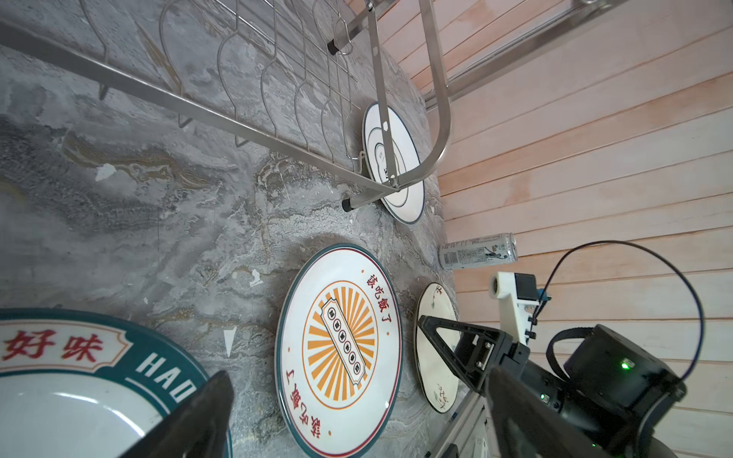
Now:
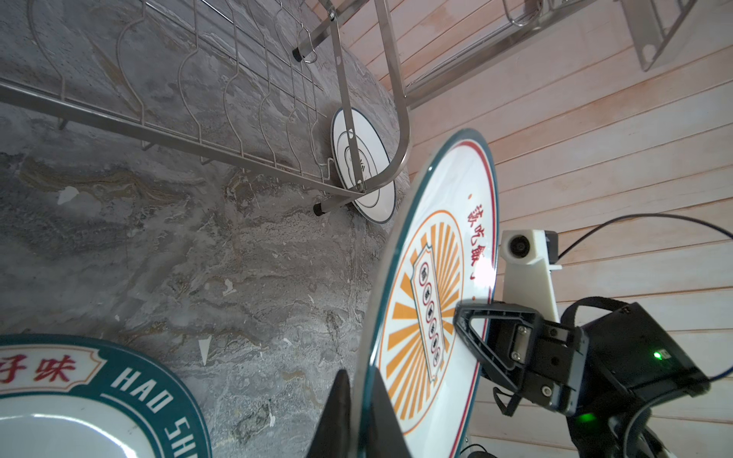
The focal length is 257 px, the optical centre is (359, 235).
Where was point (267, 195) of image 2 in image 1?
[297, 186]
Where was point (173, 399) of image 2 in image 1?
[196, 390]
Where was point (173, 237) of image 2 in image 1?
[203, 222]
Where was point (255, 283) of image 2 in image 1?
[282, 276]
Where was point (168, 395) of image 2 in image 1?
[192, 385]
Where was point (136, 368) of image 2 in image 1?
[161, 354]
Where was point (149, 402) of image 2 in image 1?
[173, 390]
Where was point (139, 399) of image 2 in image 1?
[162, 386]
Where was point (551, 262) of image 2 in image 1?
moved
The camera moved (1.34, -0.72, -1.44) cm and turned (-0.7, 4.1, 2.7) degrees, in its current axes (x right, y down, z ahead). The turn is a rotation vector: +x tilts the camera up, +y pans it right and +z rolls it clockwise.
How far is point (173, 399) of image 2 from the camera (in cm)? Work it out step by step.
Match in image 1: (196, 390)
Lens distortion: small, but non-square pixels can throw off triangulation
Depth by eye ≈ 16.9 cm
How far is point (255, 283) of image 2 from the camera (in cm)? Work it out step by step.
Match in image 1: (282, 276)
Lens distortion: small
Corrected for the turn = (282, 276) rotated by (0.7, -4.1, -2.7) degrees = (264, 278)
Shift in x = 264 - 255 = 9 px, too small to triangulate
Depth by eye ≈ 25.7 cm
